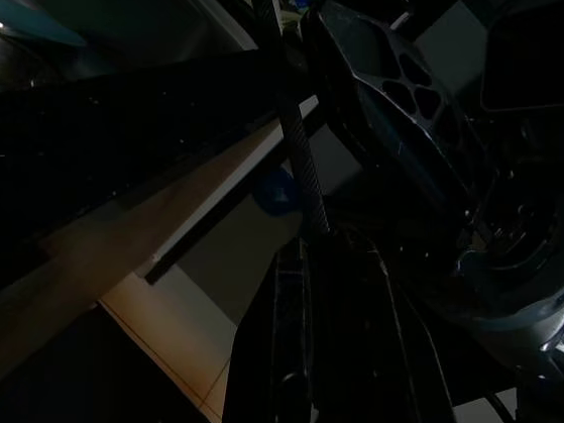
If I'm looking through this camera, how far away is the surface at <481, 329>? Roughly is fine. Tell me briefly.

In camera coordinates, the surface at <481, 329> has a depth of 15 cm.

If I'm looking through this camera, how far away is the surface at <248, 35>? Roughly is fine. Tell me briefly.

In camera coordinates, the surface at <248, 35> has a depth of 51 cm.

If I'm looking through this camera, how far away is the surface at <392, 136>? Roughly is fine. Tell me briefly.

In camera coordinates, the surface at <392, 136> has a depth of 10 cm.

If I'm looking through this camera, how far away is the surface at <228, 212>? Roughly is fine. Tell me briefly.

In camera coordinates, the surface at <228, 212> has a depth of 98 cm.

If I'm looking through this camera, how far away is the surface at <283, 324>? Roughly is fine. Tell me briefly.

In camera coordinates, the surface at <283, 324> has a depth of 8 cm.

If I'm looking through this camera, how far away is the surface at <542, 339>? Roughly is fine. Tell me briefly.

In camera coordinates, the surface at <542, 339> has a depth of 15 cm.

